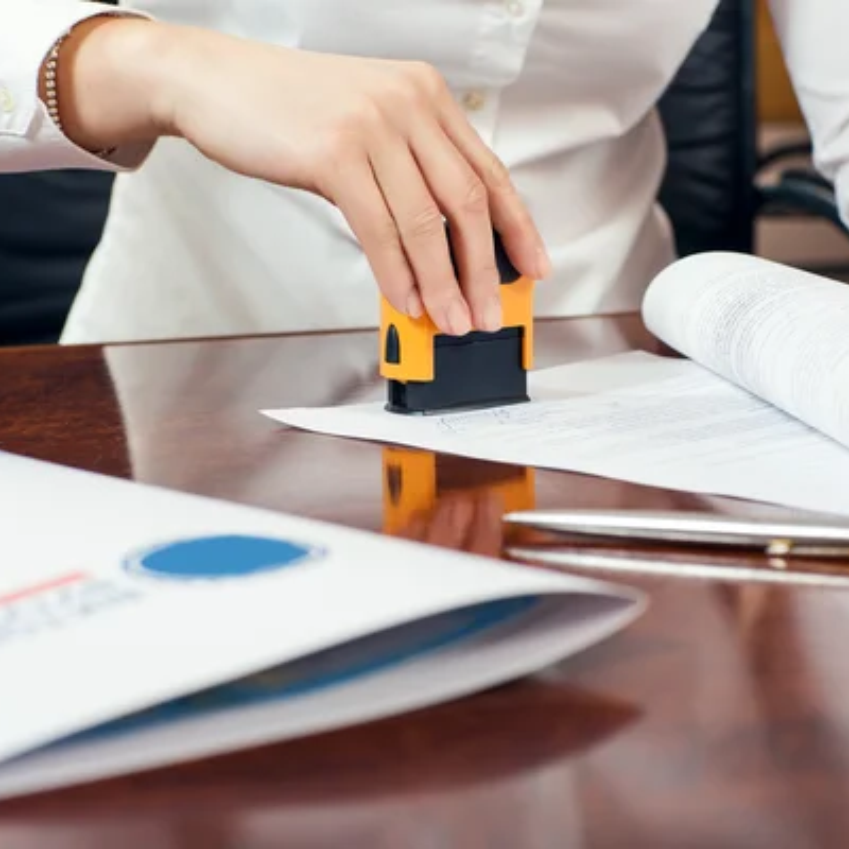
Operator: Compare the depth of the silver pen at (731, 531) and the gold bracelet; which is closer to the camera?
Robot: The silver pen
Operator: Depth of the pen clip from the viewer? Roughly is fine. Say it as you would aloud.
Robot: Seven hundred sixty-two millimetres
